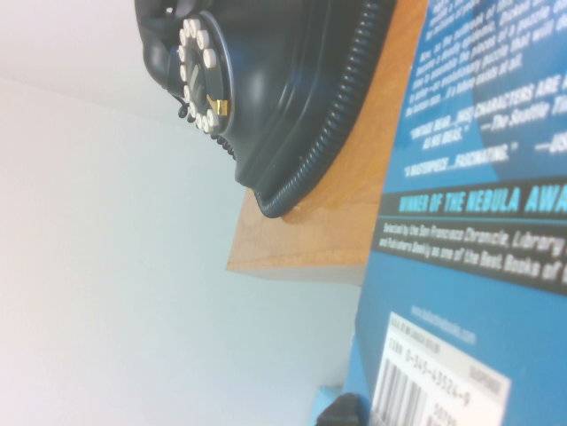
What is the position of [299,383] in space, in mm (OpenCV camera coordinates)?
(46, 534, 1636)

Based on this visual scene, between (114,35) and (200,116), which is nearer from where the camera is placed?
(200,116)

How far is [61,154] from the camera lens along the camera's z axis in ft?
5.240

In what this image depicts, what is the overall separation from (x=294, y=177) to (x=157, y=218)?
1.350 m

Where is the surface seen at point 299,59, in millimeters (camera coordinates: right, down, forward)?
(9, -86, 313)

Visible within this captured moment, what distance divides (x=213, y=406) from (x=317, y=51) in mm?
1442

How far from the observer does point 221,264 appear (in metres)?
1.660

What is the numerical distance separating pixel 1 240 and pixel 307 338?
3.035ft

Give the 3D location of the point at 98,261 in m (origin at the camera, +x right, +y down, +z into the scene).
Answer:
(-0.539, 0.156, 1.565)

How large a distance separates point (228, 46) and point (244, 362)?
4.579 ft

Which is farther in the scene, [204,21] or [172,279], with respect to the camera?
[172,279]

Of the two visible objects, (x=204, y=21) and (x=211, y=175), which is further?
(x=211, y=175)

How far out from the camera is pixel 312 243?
324 millimetres

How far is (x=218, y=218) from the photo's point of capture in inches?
66.43

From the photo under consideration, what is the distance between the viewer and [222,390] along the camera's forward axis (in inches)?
62.36

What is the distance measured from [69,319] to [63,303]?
4.5 centimetres

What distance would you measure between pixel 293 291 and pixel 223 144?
1.238 meters

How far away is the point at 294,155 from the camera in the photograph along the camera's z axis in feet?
1.143

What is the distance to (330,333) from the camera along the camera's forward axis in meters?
1.690

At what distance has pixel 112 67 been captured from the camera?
4.734 ft

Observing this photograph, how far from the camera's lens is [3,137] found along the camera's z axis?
1557 millimetres
